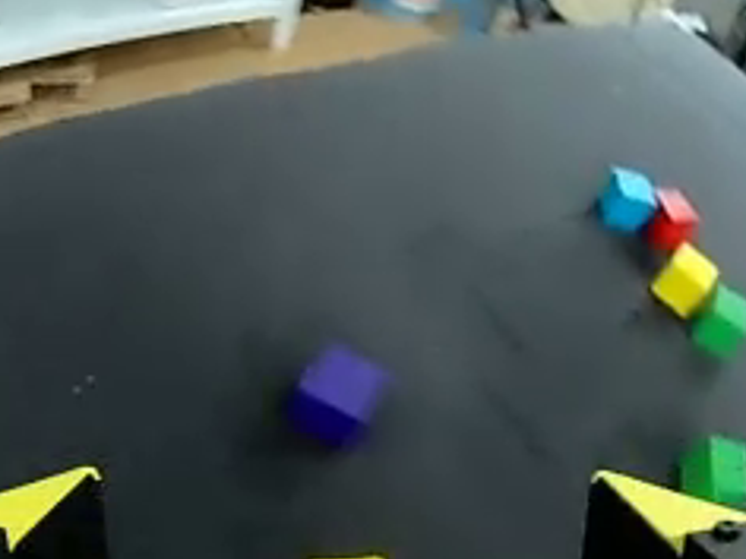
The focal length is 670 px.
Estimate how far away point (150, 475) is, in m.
0.27
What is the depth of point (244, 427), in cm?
29.6
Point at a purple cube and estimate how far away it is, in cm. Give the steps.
Pixel: (336, 396)
Edges: (315, 438), (356, 356)
Size in pixels = sqrt((356 - 315)^2 + (438 - 356)^2) = 92 px
True size: about 4.2 cm
Distance from the camera = focal length * true size / size in pixels = 670 * 4.2 / 92 = 30.6 cm
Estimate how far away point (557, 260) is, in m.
0.42
